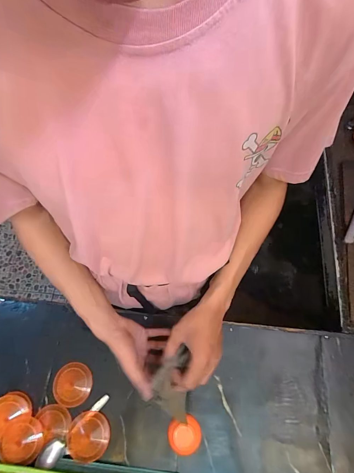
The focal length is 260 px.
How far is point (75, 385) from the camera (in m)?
0.555
